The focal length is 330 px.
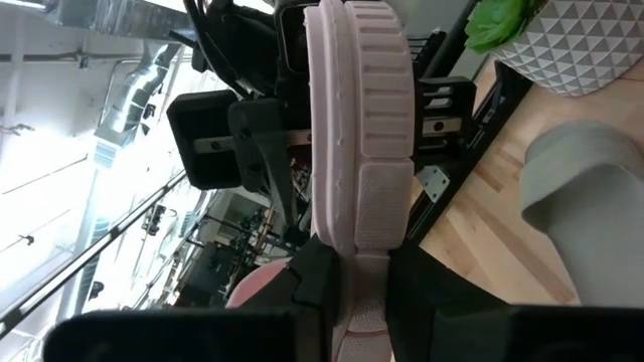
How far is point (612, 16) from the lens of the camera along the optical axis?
1.084ft

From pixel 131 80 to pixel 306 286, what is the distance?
3.800 meters

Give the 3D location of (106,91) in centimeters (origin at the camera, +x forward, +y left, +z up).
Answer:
(300.9, 203.9, 86.7)

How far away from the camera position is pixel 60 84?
257.3 centimetres

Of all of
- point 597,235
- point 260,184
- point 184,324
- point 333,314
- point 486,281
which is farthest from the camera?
point 486,281

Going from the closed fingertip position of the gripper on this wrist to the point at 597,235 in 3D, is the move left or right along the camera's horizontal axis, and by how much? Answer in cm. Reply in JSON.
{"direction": "right", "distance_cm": 23.7}

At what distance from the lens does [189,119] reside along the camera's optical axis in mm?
196

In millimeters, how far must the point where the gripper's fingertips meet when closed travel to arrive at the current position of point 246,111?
110

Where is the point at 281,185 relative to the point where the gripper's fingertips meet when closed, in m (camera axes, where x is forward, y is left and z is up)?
(0.053, 0.032, 0.018)

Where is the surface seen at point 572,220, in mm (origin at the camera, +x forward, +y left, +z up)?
(314, -240, -36)

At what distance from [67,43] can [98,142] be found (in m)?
0.908

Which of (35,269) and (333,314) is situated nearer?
(333,314)

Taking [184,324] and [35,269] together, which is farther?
[35,269]

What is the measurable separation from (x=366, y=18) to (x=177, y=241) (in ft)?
15.526

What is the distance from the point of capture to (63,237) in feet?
10.196

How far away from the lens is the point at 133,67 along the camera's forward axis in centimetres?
317.0

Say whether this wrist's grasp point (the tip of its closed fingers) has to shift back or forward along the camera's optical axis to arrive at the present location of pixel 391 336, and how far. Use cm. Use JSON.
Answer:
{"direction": "back", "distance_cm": 2.7}

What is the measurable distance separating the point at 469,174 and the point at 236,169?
0.452m

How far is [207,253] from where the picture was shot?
168.91 inches

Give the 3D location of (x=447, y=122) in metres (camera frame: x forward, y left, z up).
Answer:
(0.212, -0.080, 0.040)

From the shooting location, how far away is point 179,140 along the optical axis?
201 mm

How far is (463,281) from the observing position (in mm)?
69

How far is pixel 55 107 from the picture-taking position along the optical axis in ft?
8.549

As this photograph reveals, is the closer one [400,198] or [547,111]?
[400,198]

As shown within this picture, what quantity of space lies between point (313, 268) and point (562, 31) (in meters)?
0.411

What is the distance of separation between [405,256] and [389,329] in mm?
20

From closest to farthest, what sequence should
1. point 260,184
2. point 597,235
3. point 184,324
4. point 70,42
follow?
point 184,324 < point 260,184 < point 597,235 < point 70,42
